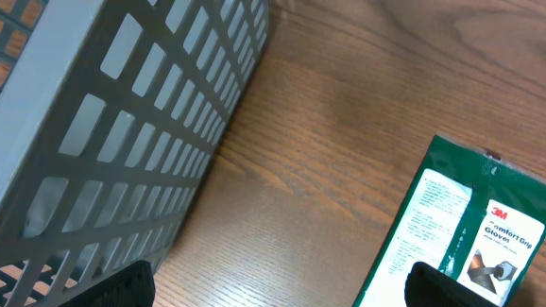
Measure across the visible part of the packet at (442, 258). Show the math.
Actual size ≈ 13.4 cm
Endpoints: (388, 232), (514, 293)
Size in pixels = √((514 − 388)² + (293 − 232)²) = 140 px
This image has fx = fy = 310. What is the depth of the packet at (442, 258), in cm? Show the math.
Distance = focal length × actual size / size in pixels = 310 × 13.4 / 140 = 29.7 cm
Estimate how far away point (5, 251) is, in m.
0.107
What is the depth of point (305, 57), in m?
0.361
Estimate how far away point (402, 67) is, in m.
0.348
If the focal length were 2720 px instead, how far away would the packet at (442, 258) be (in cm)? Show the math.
Distance = focal length × actual size / size in pixels = 2720 × 13.4 / 140 = 260.3 cm
